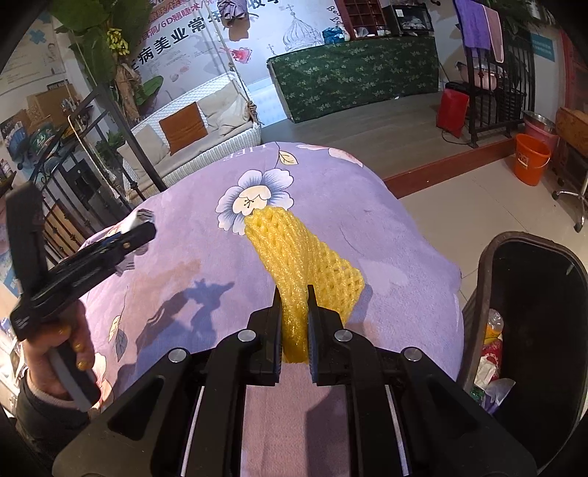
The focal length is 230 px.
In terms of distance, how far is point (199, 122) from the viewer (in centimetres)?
153.0

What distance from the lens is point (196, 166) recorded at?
129.2 centimetres

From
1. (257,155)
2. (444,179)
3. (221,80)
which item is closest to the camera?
(257,155)

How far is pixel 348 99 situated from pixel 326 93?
23.3cm

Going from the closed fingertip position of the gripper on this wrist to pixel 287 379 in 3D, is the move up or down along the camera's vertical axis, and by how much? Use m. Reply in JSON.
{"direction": "down", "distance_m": 0.070}

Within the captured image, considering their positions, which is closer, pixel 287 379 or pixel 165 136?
pixel 287 379

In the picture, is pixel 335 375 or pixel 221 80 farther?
pixel 221 80

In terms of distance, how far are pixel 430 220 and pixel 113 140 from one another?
115.83 inches

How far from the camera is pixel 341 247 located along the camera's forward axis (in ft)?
0.726

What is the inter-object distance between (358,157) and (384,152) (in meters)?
0.169

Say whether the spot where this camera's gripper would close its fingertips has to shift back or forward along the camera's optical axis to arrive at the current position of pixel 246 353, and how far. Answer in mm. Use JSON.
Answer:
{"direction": "back", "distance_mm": 62}

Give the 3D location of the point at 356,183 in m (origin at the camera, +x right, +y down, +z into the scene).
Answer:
(0.080, -0.072, 0.285)

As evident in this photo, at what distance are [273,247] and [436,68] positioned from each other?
9.753 feet

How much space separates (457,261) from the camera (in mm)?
770

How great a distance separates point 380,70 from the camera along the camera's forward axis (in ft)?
5.660

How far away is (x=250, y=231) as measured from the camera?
11.9 cm

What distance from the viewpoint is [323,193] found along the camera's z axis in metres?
0.297

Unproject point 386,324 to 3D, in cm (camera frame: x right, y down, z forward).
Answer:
(6.8, 6.5, 15.1)

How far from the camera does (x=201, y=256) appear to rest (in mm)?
304

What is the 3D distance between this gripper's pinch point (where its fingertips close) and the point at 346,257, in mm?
93

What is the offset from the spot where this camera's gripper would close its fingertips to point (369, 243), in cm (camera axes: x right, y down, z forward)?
(7.0, -3.1, 8.1)

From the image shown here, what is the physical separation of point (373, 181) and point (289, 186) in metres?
0.123

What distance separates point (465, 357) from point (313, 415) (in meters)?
0.143

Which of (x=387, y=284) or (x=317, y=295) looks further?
(x=387, y=284)

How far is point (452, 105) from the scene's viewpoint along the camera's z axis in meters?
1.046

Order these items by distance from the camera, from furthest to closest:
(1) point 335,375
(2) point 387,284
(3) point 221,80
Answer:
(3) point 221,80 > (2) point 387,284 > (1) point 335,375

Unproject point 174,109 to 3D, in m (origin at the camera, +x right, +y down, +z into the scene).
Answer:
(-1.000, -1.067, 1.461)
